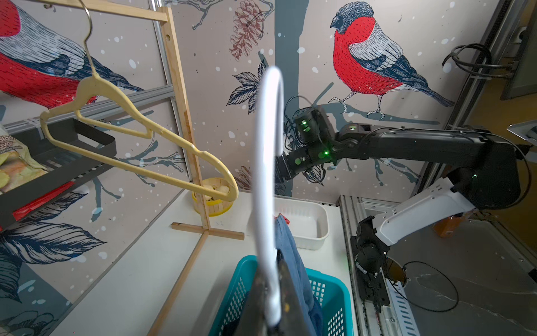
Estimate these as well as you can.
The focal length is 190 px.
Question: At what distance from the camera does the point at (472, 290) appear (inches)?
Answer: 20.3 in

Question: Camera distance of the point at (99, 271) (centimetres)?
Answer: 57.5 cm

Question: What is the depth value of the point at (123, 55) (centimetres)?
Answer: 58.7 cm

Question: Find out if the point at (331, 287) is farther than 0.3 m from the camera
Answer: Yep

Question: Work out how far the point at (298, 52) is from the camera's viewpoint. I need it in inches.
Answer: 25.0 in

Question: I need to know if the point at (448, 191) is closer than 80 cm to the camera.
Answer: Yep

